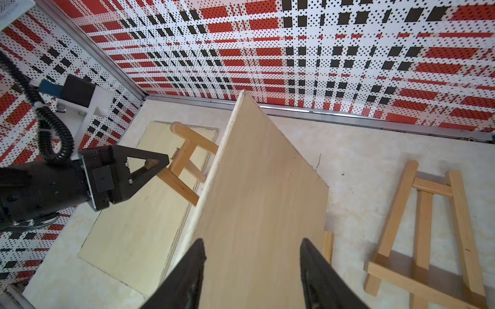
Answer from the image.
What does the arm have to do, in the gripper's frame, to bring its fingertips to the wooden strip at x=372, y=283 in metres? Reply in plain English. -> Estimate: 0.232 m to the right, 0.269 m down and 0.130 m forward.
